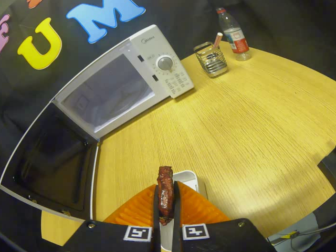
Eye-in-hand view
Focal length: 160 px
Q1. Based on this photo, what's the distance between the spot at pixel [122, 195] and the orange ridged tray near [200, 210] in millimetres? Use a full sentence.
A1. The spot at pixel [122, 195] and the orange ridged tray near [200, 210] are 276 millimetres apart.

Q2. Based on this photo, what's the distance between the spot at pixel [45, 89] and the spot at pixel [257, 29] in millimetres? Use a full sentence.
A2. The spot at pixel [45, 89] and the spot at pixel [257, 29] are 1230 millimetres apart.

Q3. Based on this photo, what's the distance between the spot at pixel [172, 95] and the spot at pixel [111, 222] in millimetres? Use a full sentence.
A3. The spot at pixel [172, 95] and the spot at pixel [111, 222] are 404 millimetres apart.

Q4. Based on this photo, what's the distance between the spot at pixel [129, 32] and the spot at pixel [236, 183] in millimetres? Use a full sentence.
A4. The spot at pixel [129, 32] and the spot at pixel [236, 183] are 831 millimetres apart.

